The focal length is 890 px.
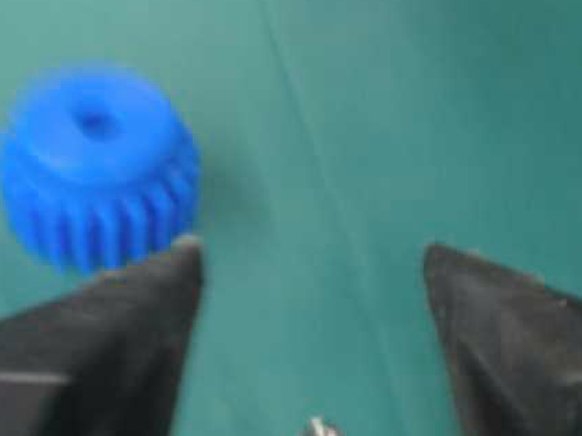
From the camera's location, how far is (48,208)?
0.28m

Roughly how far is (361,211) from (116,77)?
0.328 ft

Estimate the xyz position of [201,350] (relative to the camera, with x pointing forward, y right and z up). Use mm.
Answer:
(285, -28, -42)

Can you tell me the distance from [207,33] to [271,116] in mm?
57

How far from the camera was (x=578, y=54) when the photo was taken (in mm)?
411

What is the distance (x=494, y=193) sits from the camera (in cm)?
34.6

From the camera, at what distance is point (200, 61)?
379 mm

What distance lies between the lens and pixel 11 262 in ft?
0.99

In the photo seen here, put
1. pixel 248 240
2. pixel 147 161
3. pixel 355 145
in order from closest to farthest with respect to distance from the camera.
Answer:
pixel 147 161 < pixel 248 240 < pixel 355 145

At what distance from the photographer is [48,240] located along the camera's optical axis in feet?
0.94

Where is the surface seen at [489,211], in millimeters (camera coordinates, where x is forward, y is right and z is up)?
(339, 76, 3)

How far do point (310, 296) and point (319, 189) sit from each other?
0.166ft

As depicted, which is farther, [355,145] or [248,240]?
[355,145]

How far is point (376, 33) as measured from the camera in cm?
40.5

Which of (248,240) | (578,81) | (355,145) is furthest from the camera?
(578,81)

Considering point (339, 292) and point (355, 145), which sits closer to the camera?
point (339, 292)

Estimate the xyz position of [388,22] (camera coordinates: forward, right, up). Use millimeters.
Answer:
(411, 45, 90)

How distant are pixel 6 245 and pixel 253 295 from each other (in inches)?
3.36

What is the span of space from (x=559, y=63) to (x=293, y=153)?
140 mm

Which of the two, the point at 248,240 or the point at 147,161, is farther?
the point at 248,240

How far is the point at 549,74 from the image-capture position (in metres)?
0.40

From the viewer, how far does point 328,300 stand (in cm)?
30.3

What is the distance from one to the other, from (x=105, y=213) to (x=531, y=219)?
16.0cm
